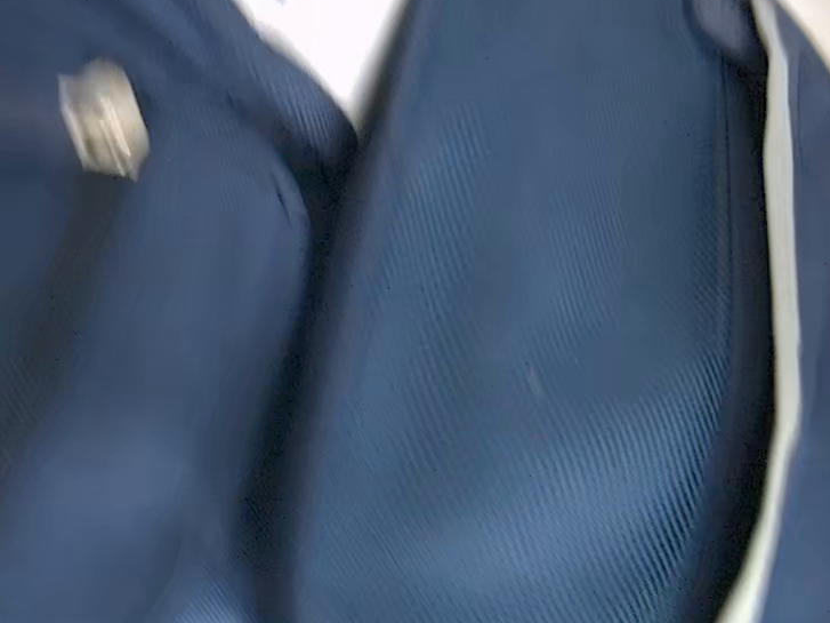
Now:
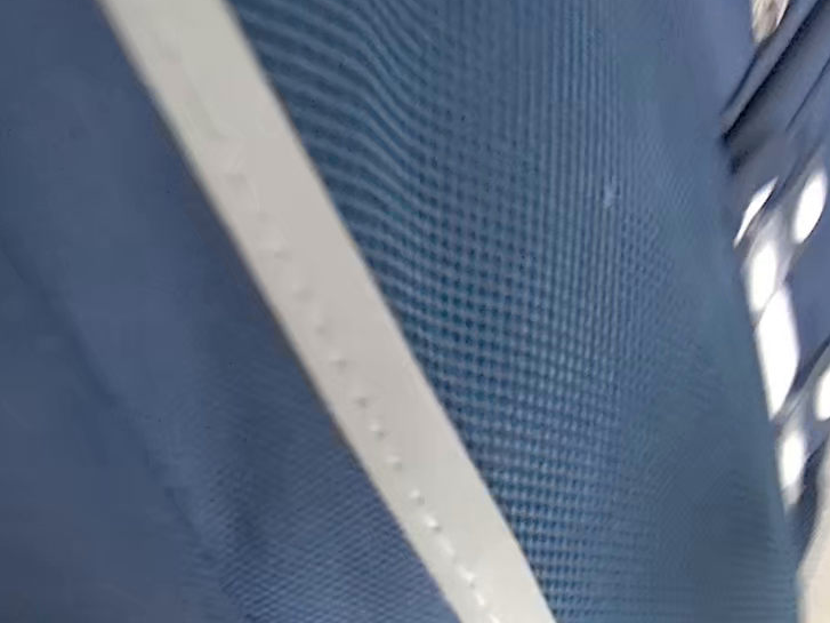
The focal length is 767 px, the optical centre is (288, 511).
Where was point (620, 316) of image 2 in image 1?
[413, 325]
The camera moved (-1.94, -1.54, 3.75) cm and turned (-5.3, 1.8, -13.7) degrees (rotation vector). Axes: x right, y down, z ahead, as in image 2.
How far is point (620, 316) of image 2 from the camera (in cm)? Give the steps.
Match in image 1: (413, 325)
Lens distortion: small, but non-square pixels can throw off triangulation
Depth ≈ 11.3 cm
